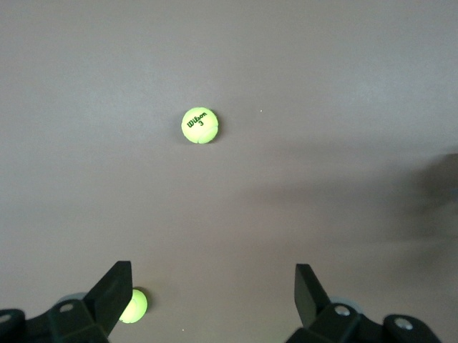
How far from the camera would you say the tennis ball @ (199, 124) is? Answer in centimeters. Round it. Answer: 50 cm.
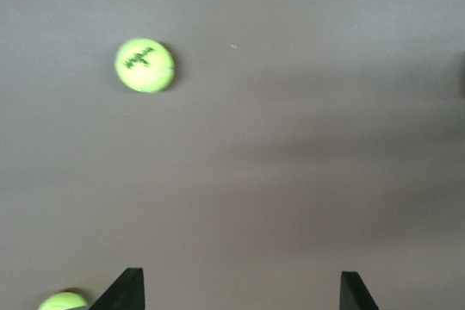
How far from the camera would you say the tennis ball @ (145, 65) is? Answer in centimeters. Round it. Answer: 41 cm.
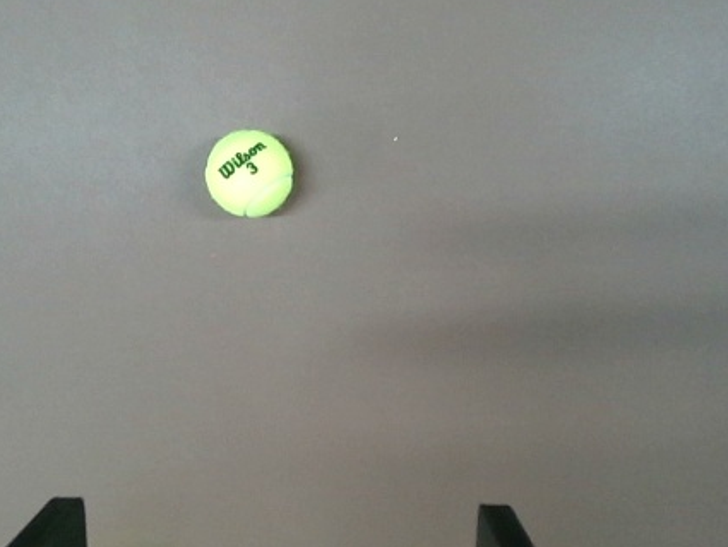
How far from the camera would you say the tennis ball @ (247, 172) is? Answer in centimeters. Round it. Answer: 50 cm.
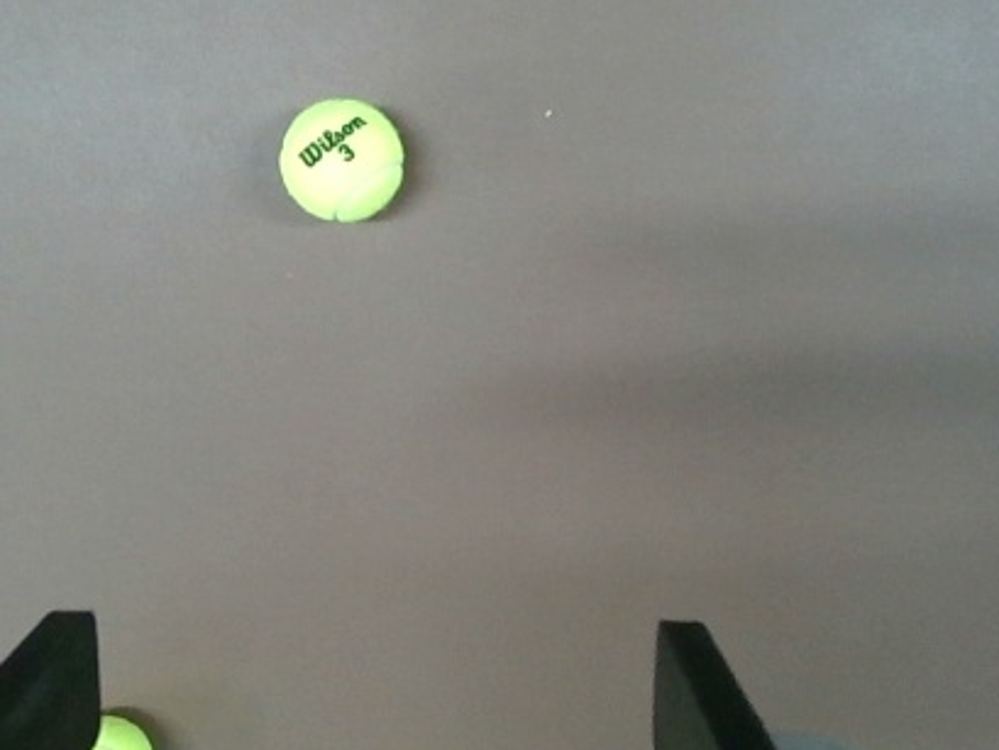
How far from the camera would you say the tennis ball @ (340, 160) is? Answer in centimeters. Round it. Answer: 51 cm.
